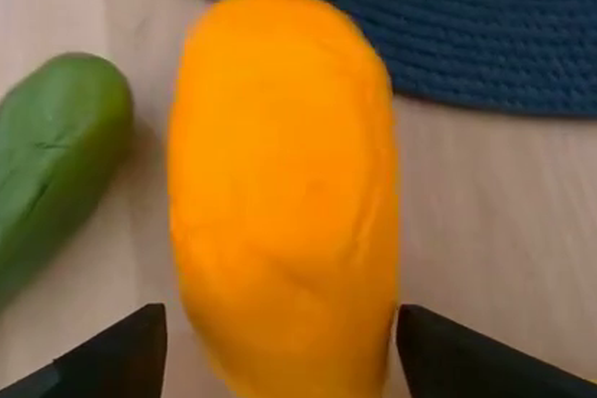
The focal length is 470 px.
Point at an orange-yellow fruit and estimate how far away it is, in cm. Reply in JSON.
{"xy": [283, 150], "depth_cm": 9.0}
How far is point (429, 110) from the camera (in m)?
0.143
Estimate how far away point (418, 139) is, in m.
0.143
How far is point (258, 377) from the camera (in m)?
0.095
